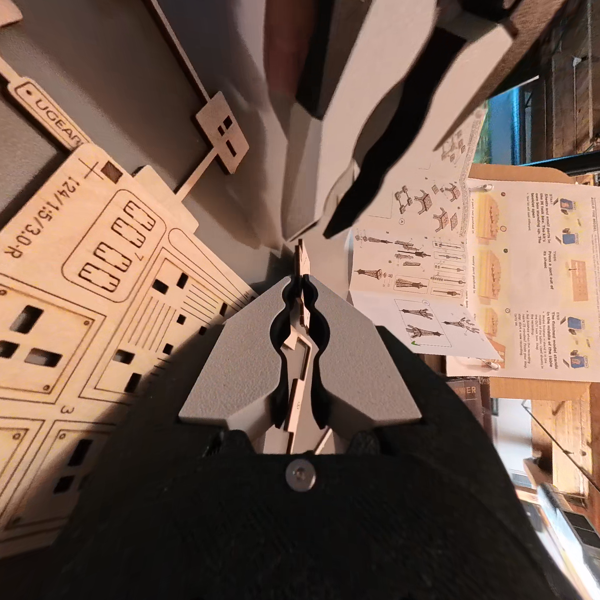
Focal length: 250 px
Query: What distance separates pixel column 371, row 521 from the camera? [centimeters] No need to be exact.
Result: approximately 4 cm
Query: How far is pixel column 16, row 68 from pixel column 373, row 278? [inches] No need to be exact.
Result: approximately 12 in
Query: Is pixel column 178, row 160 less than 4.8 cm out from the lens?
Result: no
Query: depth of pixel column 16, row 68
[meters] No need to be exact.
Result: approximately 0.06 m
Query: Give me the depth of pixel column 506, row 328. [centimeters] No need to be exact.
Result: approximately 35 cm
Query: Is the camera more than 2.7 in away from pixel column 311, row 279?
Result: yes
